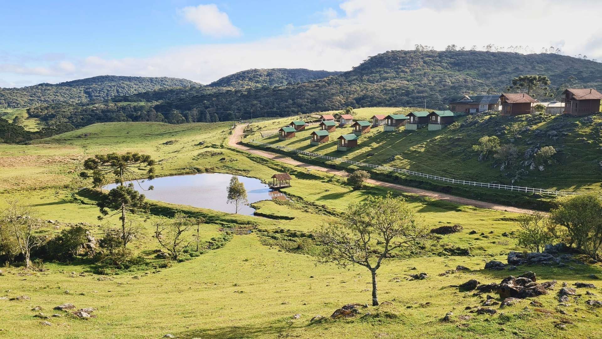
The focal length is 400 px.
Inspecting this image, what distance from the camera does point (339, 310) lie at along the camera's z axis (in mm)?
26219

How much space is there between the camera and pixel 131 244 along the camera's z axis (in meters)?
48.8

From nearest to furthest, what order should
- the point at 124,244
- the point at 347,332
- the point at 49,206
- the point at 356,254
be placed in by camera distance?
the point at 347,332 < the point at 356,254 < the point at 124,244 < the point at 49,206

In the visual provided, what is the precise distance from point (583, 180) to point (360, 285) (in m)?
55.4

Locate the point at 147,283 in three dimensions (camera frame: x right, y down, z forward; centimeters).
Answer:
(-1451, 1077, 3744)

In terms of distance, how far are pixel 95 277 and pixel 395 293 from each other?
93.0 ft

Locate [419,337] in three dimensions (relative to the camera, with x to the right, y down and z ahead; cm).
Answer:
(651, 920, 2166)

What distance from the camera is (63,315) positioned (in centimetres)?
2636

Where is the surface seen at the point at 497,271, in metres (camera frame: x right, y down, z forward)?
(17.34, 9.05, 35.03)

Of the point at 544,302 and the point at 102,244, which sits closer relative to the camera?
the point at 544,302

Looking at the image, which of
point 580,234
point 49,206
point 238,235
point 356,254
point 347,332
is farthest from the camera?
point 49,206

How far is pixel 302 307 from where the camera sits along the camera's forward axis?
94.6 feet

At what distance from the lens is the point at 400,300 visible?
28.7 m

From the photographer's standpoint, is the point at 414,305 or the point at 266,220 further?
the point at 266,220

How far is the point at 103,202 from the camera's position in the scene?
4725 cm

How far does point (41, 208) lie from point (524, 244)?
2717 inches

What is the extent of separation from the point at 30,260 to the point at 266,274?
2477 centimetres

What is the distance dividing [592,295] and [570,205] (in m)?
17.5

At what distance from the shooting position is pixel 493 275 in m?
34.1

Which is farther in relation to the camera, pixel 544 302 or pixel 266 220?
pixel 266 220

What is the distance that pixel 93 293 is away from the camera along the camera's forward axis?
1308 inches

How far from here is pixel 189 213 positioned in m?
63.5

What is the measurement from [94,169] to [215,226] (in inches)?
737
